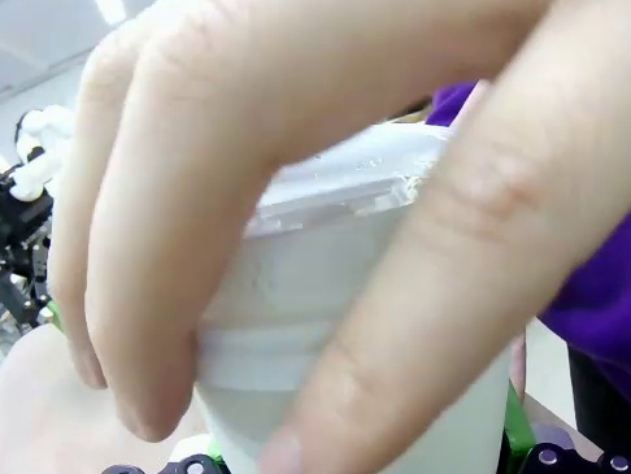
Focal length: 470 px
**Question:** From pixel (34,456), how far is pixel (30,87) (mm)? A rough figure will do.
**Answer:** 6508 mm

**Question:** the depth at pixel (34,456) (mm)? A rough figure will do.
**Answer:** 391 mm

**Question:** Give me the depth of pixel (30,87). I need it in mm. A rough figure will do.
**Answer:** 5359 mm

